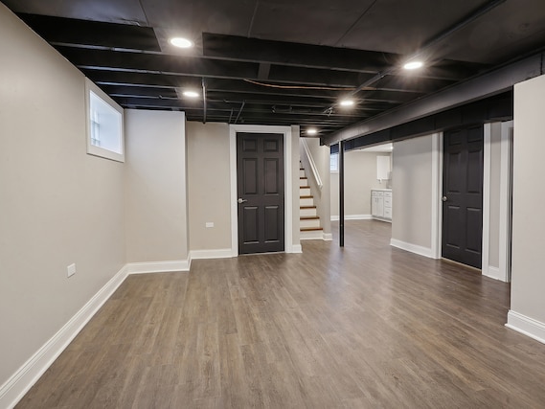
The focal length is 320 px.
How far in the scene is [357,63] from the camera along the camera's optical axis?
114 inches

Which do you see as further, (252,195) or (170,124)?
(252,195)

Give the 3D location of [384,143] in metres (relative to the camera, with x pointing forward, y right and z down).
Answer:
(6.06, 2.13, -1.16)

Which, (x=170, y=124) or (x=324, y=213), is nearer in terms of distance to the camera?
(x=170, y=124)

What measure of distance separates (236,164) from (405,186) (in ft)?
10.3

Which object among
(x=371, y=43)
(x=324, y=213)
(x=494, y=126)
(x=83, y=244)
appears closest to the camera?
(x=371, y=43)

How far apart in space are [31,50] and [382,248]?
5729 mm

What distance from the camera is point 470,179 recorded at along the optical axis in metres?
4.57

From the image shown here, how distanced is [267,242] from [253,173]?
1.28m

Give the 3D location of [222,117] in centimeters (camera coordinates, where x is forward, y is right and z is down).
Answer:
(514, -78, -138)

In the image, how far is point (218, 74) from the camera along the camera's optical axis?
121 inches

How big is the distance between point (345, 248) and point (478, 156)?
2.78m

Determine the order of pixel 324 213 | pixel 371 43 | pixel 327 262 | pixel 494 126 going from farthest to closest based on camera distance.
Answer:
pixel 324 213 → pixel 327 262 → pixel 494 126 → pixel 371 43

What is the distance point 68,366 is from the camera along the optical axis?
7.64 ft

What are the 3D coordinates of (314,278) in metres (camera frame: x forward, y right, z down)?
(4.34, 0.57, 0.99)

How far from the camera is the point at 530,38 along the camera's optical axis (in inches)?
90.1

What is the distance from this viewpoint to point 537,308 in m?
2.53

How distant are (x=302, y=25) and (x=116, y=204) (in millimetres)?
3237

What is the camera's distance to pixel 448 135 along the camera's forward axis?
196 inches

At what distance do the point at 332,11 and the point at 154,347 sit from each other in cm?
271

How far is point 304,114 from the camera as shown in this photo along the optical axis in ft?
15.9

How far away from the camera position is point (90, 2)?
193 centimetres

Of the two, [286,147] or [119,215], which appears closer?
[119,215]
